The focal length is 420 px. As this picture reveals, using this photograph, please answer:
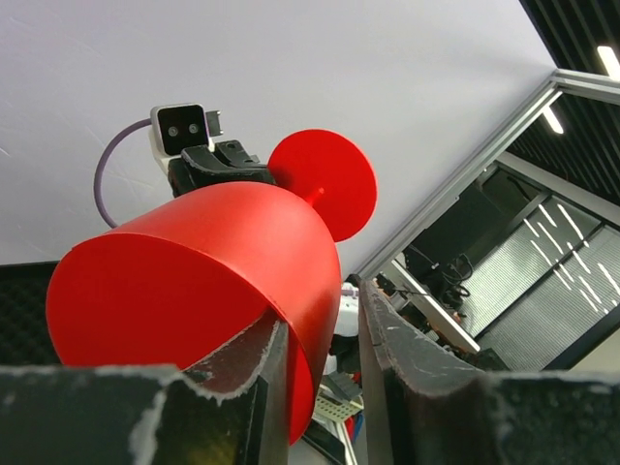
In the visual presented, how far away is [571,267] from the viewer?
11.960 ft

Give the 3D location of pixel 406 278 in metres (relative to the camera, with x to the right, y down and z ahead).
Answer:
(0.270, 0.128, 1.151)

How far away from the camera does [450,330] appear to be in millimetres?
1218

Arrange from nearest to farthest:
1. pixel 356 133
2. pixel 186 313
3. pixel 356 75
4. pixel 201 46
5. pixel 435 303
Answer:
1. pixel 186 313
2. pixel 201 46
3. pixel 356 75
4. pixel 356 133
5. pixel 435 303

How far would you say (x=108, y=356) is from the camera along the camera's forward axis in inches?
5.86

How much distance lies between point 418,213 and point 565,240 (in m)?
3.62

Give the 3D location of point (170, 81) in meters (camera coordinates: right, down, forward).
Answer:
(-0.218, -0.238, 0.674)

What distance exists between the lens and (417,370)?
0.228 ft

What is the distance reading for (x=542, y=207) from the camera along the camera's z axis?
4.00 m

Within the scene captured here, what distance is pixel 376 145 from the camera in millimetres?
793

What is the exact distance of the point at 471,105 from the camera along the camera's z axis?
0.80m

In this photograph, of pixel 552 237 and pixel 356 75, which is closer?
pixel 356 75

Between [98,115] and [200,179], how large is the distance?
44.7cm

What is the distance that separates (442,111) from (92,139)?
0.61 meters

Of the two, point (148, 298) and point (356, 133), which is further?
point (356, 133)

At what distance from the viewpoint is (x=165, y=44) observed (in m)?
0.65

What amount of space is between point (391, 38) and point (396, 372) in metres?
0.75

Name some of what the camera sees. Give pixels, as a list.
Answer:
- red wine glass [201, 281]
